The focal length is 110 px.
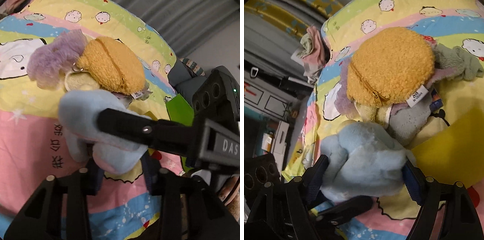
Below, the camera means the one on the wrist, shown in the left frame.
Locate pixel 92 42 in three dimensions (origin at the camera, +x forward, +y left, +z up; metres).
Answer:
(0.142, 0.043, 0.119)

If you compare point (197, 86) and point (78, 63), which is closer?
point (78, 63)

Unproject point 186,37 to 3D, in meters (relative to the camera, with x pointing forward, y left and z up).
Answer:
(0.904, -0.773, 0.998)

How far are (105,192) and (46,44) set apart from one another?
31.6cm

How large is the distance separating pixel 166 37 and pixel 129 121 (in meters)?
1.352

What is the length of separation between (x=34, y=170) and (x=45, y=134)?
0.046 metres

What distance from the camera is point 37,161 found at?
9.3cm

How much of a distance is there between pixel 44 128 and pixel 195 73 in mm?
1287

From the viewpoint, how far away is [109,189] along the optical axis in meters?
0.120

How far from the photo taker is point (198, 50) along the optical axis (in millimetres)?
1064

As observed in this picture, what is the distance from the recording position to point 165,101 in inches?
16.97

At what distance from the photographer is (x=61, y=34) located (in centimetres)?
13.7

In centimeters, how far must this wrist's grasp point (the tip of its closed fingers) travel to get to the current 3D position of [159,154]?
11.0

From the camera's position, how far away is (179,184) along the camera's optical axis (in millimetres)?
62

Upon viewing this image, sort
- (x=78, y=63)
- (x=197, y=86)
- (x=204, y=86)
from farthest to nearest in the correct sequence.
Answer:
(x=197, y=86)
(x=78, y=63)
(x=204, y=86)

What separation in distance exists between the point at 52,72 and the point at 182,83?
1.009 meters

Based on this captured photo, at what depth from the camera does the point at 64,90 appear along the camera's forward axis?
0.167 m

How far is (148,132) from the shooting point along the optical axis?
0.067m

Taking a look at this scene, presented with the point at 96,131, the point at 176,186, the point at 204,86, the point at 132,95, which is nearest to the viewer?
the point at 176,186

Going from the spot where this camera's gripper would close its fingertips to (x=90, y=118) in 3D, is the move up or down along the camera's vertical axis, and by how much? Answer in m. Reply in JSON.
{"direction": "up", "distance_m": 0.037}

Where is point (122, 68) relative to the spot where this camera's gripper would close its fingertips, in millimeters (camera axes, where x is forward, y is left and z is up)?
(22, 2, 110)

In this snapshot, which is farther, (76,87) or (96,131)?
(76,87)

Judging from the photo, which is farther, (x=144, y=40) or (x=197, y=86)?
(x=197, y=86)

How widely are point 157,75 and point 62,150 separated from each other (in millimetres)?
620

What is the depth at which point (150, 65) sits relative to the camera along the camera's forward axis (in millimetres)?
603

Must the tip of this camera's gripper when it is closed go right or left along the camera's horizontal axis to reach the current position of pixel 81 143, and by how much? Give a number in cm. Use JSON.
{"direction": "left", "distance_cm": 4.6}

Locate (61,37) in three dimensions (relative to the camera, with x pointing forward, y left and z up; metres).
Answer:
(0.135, 0.101, 0.141)
